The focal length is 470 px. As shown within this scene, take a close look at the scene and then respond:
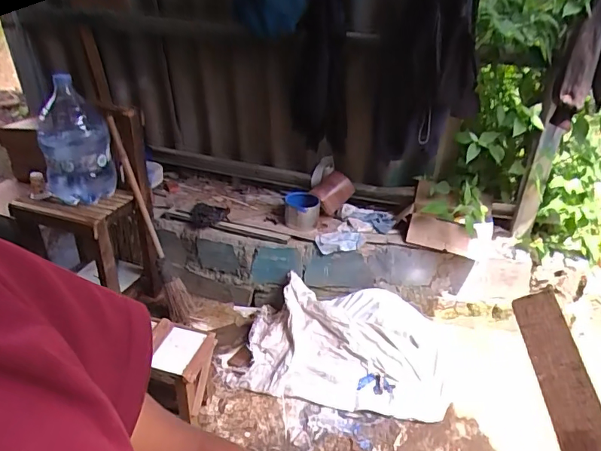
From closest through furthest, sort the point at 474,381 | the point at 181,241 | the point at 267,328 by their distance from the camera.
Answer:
1. the point at 474,381
2. the point at 267,328
3. the point at 181,241

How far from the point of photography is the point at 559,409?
36.2 cm

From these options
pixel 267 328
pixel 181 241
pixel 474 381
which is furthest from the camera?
pixel 181 241

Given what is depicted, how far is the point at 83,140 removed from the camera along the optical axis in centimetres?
174.4

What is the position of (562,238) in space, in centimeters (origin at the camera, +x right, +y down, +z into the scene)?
(108.0, 5.4, 193.7)

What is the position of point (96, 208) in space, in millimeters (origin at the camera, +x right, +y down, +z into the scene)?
(-797, -66, 1835)

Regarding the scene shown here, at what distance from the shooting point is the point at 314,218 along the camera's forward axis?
2.018 metres

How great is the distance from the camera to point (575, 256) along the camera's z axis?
1.894 meters

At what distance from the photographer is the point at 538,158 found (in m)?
1.811

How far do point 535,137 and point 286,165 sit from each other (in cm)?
105.1

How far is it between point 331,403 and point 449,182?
99.6cm

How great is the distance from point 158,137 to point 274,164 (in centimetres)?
65.5

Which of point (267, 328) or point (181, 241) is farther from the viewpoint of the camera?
point (181, 241)

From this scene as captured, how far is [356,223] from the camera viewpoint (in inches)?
79.61

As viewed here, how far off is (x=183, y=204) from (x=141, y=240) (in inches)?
11.31

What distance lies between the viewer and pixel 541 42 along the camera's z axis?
62.56 inches

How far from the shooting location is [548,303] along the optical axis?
422 mm

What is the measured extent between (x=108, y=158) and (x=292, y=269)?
85.0 centimetres

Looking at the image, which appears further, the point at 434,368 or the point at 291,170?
the point at 291,170

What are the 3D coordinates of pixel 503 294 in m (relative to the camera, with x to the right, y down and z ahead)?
(0.845, 0.287, 1.960)

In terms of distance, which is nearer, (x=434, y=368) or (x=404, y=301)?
(x=434, y=368)

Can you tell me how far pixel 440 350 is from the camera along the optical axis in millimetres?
1779

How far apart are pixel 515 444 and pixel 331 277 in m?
0.887
